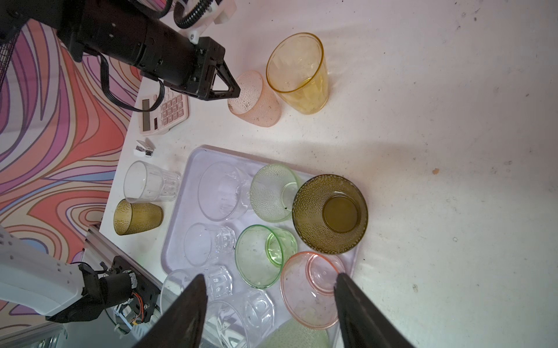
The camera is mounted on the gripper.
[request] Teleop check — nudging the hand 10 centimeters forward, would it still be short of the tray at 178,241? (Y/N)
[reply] Y.
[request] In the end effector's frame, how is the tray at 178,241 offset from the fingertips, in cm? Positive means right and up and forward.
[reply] (-19.6, -23.4, 26.4)
